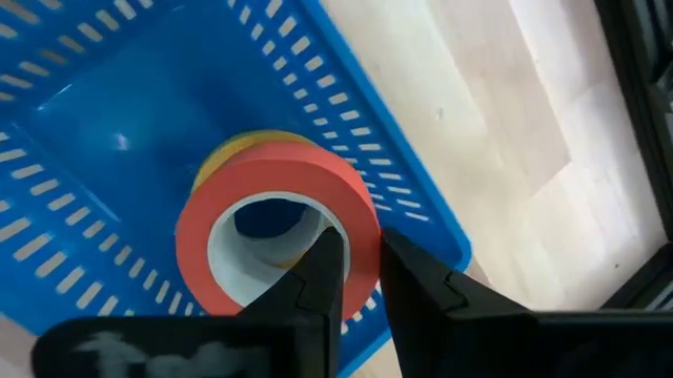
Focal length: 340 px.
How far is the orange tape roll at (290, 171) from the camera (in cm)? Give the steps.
Physical span ≈ 6.0 cm
Edge pixels: (178, 226), (380, 231)
Apparent span = √((380 − 178)² + (231 − 226)²) = 202 px
Distance = focal length × physical span ÷ apparent span = 340 × 6.0 ÷ 202 = 10.1 cm
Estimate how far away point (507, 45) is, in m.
0.184
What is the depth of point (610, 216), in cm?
23.7
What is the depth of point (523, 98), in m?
0.194
